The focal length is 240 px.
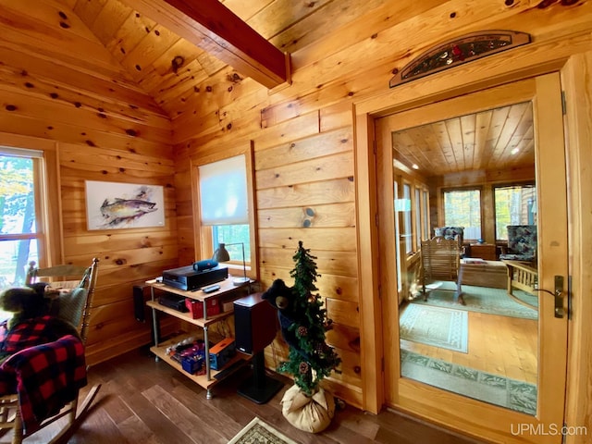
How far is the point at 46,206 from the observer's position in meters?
2.13

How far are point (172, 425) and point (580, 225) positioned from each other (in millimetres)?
2568

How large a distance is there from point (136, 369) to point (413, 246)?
8.76 ft

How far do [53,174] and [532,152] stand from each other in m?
3.56

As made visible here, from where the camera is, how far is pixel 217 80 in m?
2.32

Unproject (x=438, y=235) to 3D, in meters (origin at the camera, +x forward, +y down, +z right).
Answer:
(1.63, 0.09, 0.98)

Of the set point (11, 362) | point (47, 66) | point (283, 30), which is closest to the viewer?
point (11, 362)

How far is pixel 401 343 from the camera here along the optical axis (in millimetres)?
1641

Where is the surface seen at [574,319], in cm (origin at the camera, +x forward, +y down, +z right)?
(113, 47, 133)

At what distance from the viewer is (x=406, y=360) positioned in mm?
1647

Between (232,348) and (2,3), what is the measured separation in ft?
11.0

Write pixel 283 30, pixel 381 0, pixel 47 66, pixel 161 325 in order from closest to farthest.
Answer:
pixel 381 0 → pixel 283 30 → pixel 47 66 → pixel 161 325

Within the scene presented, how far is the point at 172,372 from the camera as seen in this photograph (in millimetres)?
2164

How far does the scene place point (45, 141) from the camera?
2.12 meters

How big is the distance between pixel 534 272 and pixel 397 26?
1599 millimetres

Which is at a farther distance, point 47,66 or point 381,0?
point 47,66

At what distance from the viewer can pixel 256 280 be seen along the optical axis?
223 centimetres

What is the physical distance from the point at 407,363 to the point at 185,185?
112 inches

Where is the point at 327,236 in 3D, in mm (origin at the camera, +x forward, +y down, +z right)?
(1777, 107, 238)

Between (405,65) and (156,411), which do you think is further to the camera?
(156,411)

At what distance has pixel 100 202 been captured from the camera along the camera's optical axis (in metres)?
2.43

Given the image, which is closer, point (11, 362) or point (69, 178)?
point (11, 362)

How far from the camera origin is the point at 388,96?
1484 millimetres
